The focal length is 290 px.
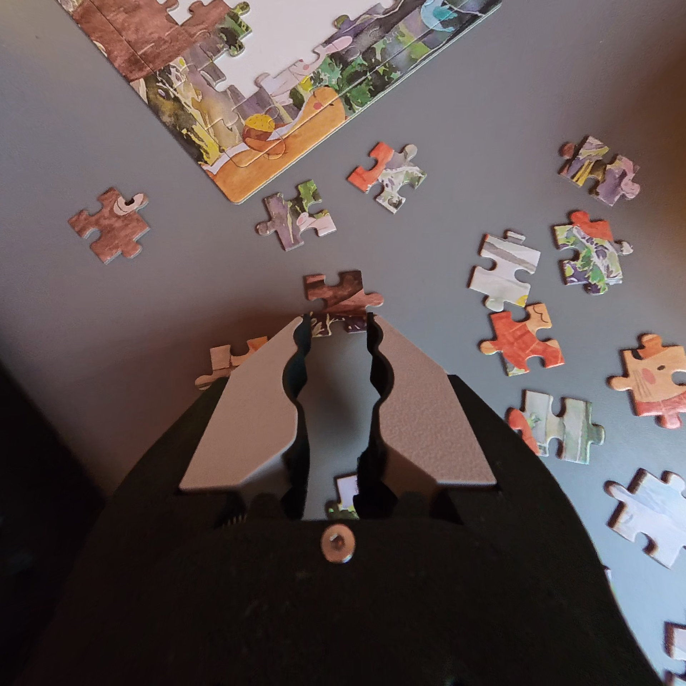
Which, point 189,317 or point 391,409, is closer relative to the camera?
point 391,409

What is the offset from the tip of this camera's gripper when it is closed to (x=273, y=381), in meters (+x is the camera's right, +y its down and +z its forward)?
(-0.020, 0.025, -0.061)

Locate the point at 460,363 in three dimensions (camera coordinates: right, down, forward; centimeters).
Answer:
(6.3, 1.1, 15.3)

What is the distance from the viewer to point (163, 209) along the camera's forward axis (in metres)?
0.165

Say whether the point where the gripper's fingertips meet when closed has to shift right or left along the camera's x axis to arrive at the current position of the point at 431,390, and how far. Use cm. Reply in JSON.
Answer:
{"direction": "right", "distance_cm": 2.9}

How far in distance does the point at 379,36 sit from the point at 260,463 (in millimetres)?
249

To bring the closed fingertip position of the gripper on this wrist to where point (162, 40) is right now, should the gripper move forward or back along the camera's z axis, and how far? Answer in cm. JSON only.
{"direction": "forward", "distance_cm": 2.5}

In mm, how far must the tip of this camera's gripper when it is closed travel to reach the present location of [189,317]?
82

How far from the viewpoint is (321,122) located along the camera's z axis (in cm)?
17.1

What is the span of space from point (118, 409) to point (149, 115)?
17.2cm

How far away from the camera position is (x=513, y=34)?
0.594ft

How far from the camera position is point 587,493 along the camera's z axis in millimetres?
144

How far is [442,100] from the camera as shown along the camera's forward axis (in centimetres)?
17.5

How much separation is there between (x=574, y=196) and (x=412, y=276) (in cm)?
10.7

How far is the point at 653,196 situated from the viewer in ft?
0.546

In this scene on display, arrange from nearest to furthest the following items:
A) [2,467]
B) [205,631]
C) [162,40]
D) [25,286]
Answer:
[205,631] < [2,467] < [25,286] < [162,40]

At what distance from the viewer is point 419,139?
0.171 meters

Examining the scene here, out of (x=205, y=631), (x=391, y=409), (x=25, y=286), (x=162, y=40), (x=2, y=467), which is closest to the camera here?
(x=205, y=631)

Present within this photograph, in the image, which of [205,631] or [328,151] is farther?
[328,151]

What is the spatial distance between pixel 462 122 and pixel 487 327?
0.126 meters

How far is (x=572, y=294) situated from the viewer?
0.518ft

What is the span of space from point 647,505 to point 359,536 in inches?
7.08

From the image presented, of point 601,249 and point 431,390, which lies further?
point 601,249

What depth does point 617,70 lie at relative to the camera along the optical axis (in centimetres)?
17.8

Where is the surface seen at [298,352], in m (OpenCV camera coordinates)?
(-0.016, 0.003, 0.105)

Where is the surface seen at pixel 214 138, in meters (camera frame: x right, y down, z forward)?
(-0.076, -0.121, 0.170)

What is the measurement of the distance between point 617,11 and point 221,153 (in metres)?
0.266
